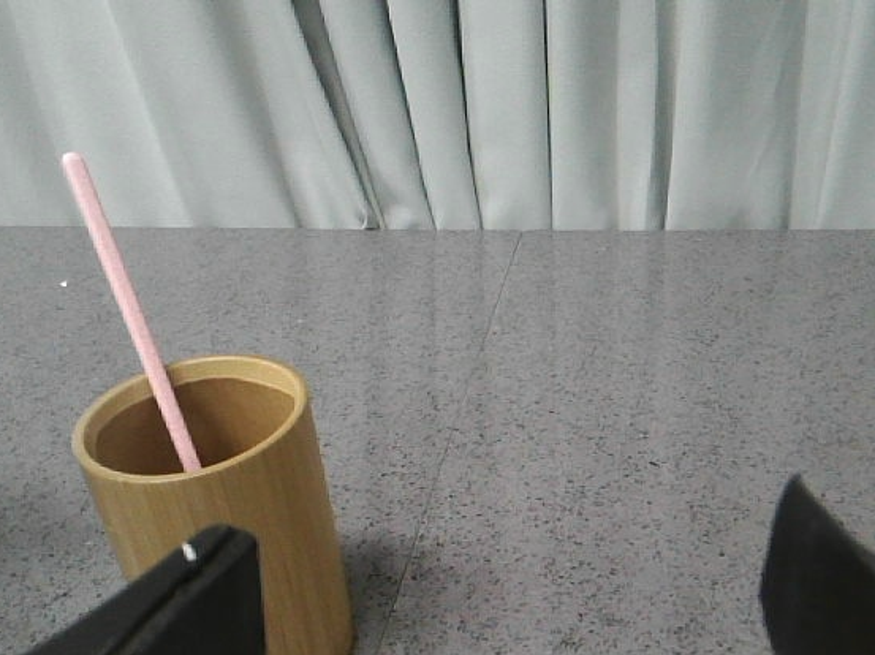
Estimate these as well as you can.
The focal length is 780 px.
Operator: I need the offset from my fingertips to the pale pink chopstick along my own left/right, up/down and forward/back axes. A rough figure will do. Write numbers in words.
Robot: Left sixteen centimetres / up three centimetres / forward twenty centimetres.
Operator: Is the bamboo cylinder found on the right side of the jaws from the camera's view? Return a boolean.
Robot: False
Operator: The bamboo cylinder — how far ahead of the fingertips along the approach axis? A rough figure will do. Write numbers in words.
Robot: Fourteen centimetres.
